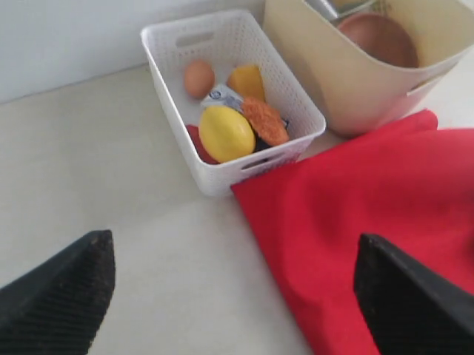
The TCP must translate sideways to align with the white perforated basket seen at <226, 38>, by 1.4 cm left.
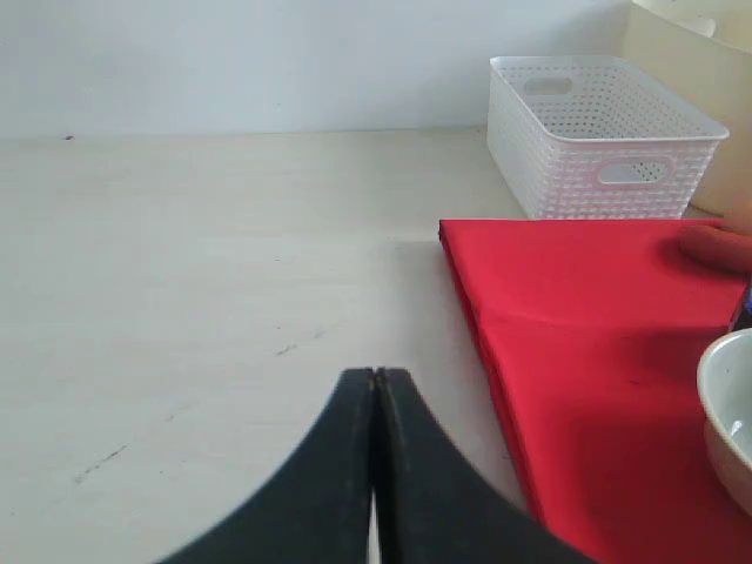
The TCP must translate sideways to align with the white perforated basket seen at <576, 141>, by 15.2 cm right.
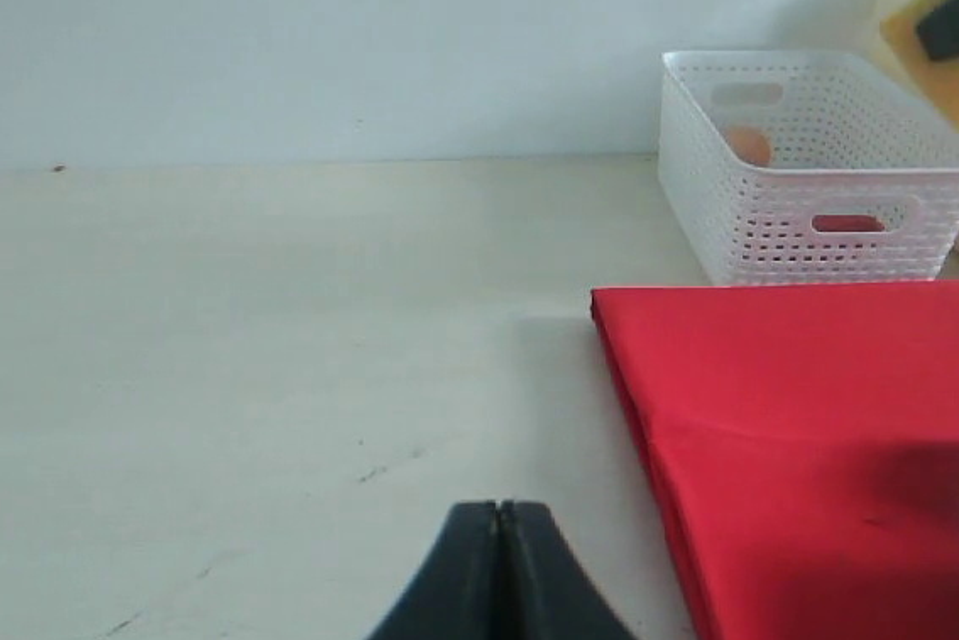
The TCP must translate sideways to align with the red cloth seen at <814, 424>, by 14.7 cm right.
